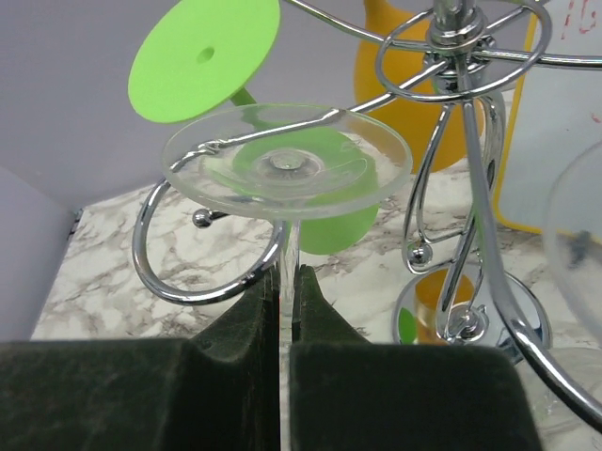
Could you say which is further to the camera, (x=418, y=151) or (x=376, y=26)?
(x=418, y=151)

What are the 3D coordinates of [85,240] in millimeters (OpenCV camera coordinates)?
(-411, 22, 687)

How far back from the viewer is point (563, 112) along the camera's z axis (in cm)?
33.7

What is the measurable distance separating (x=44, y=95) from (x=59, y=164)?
6.19 inches

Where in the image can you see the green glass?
(202, 56)

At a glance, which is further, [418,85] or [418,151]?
[418,151]

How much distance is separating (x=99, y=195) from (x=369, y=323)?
615 millimetres

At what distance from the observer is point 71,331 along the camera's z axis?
1.866 feet

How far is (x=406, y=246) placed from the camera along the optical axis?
0.18m

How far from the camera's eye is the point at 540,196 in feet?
1.21

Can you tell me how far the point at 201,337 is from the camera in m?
0.08

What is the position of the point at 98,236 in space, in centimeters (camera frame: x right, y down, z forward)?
(-38.1, 1.5, 67.8)

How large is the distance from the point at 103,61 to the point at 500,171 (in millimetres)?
533

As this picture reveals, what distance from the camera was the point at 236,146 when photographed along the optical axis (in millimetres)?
117

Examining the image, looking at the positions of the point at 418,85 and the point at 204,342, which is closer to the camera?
the point at 204,342

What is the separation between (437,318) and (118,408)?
0.906 ft

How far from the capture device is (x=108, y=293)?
0.58 meters

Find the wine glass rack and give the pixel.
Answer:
(458,41)

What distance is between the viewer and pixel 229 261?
21.03 inches
